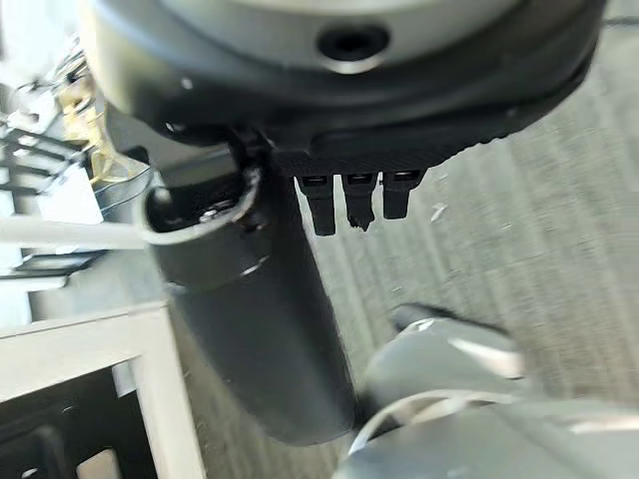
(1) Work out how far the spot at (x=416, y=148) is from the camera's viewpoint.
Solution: 6.1 cm
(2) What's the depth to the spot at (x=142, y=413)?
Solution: 61.6 cm
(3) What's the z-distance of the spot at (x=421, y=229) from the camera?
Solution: 59.9 cm
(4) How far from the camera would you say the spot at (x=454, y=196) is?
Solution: 57.9 cm
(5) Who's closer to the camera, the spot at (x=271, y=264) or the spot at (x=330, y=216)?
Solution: The spot at (x=271, y=264)
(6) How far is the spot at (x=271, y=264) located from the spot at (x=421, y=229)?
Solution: 57.6 cm
